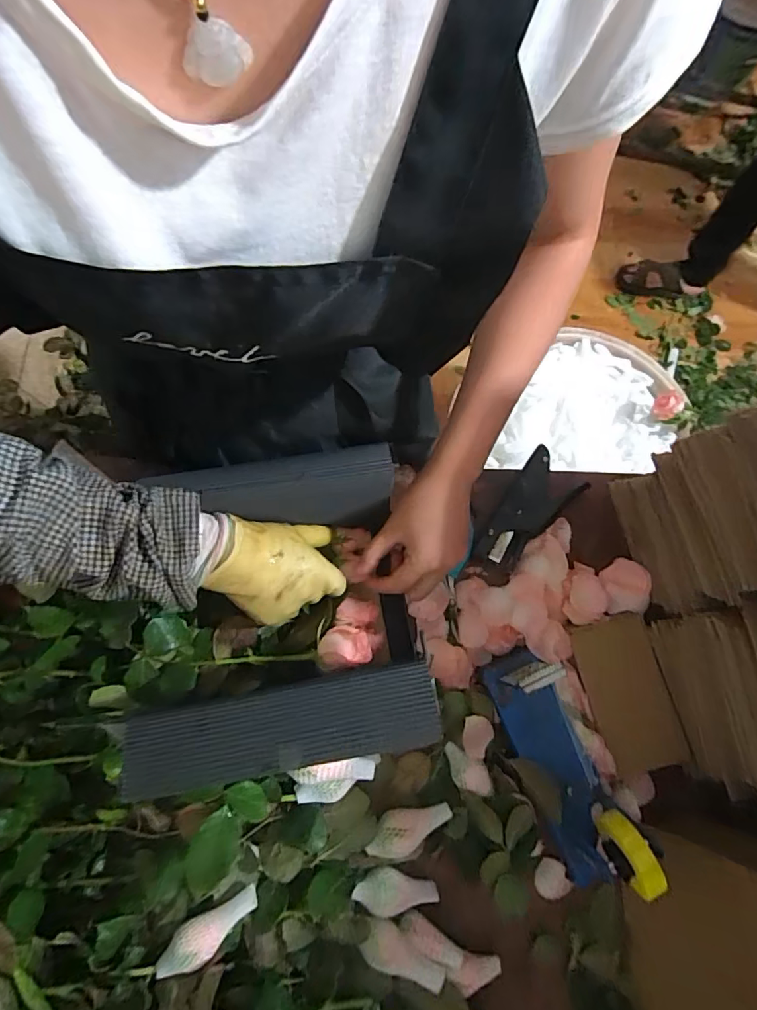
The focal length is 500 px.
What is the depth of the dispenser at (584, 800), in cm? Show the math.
Endpoints: (514, 649), (647, 902)
True span ≈ 24.8 cm
Span in the image = √((647 - 514)² + (902 - 649)²) = 286 px
Distance from the camera = focal length · true span / span in the image = 500 · 24.8 / 286 = 43.4 cm
